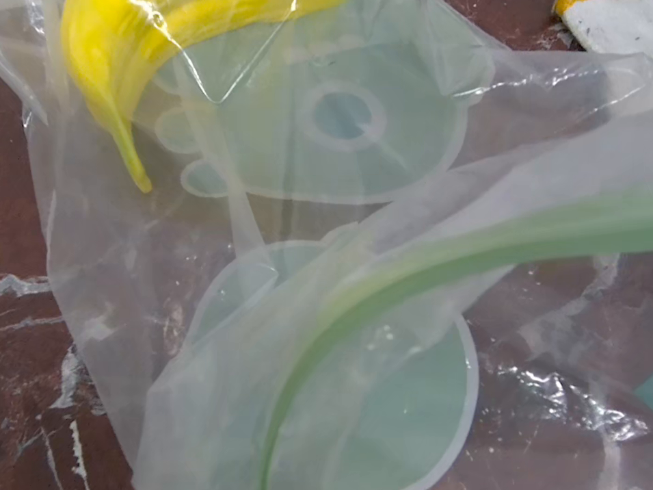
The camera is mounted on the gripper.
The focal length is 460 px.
Input: Seen from the camera, which is farther off, the spot at <448, 11> or the spot at <128, 59>?
Output: the spot at <448, 11>
Input: Seen from the camera, which is farther off, the spot at <491, 31> or the spot at <148, 15>?
Output: the spot at <491, 31>
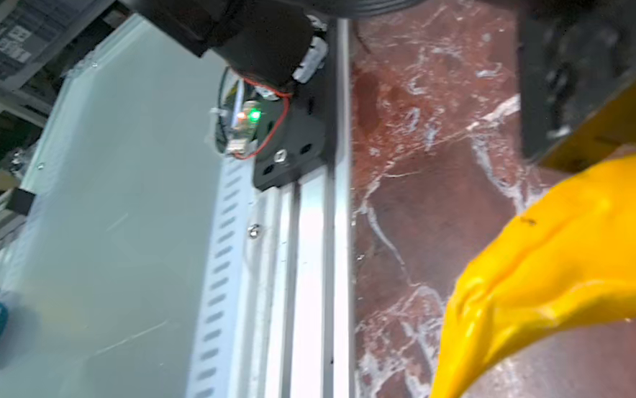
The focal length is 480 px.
Input: Seen from the camera, which is farther off, the spot at <56, 159> or the spot at <202, 102>?
Output: the spot at <56, 159>
Input: Seen from the camera, which is farther off, the spot at <52, 267> or the spot at <467, 253>?
Output: the spot at <52, 267>
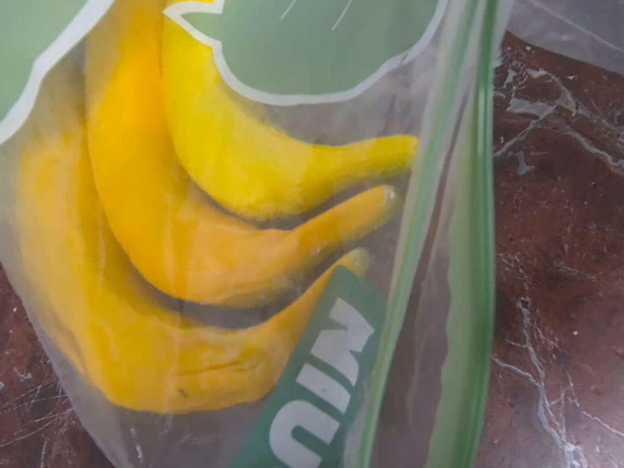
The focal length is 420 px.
Input: Seen from the camera, which is farther off, the spot at <571, 458> or the spot at <562, 169>?
Output: the spot at <562, 169>
Input: Seen from the camera, which is farther off, the spot at <0, 302> or the spot at <517, 441>?
Output: the spot at <0, 302>
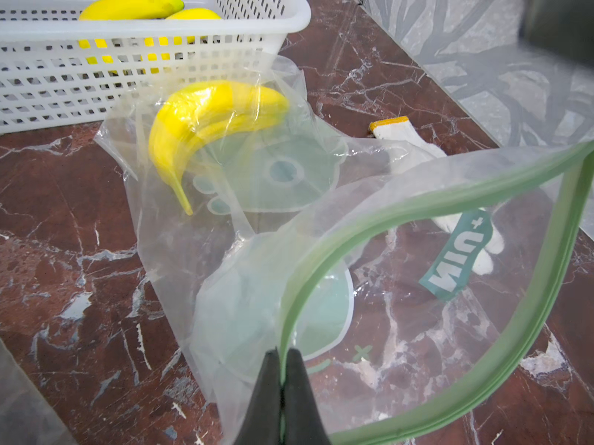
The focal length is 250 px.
Input: Seen from the camera, which is farther off, the banana near <206, 115> or the spot at <24, 425>?
Output: the banana near <206, 115>
Input: Seen from the camera, which is farther off, the spot at <297, 378> or the spot at <19, 323>?
Output: the spot at <19, 323>
